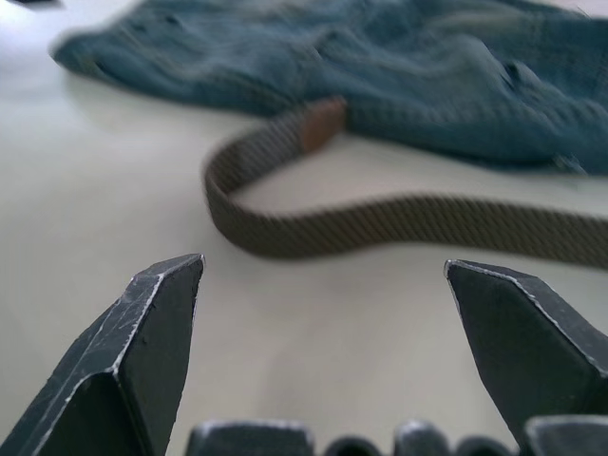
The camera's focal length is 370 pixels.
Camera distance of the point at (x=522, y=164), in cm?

23.7 cm, roughly.

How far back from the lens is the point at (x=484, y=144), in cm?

The point at (x=484, y=144) sits about 23.7 cm away.

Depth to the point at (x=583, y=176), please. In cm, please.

Roughly 22.9 cm.

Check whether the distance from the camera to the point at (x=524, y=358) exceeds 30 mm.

Yes.

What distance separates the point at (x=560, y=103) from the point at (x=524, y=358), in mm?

About 259 mm.

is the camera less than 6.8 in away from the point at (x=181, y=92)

No.

